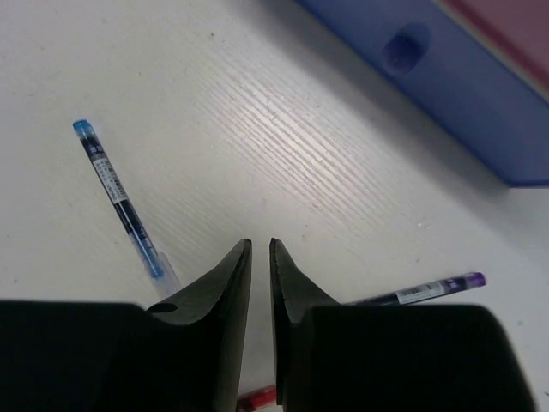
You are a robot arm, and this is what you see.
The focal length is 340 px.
**Question:** To crop this photo so the blue pen near (165, 281) is cut out but the dark purple pen near (452, 285) stays in, which side should be trimmed: right or left?
**Answer:** left

**Question:** Counting pixel columns from the left edge, does the blue pen near (165, 281) sit in a lower-numbered column than the dark purple pen near (452, 285)?
**Answer:** yes

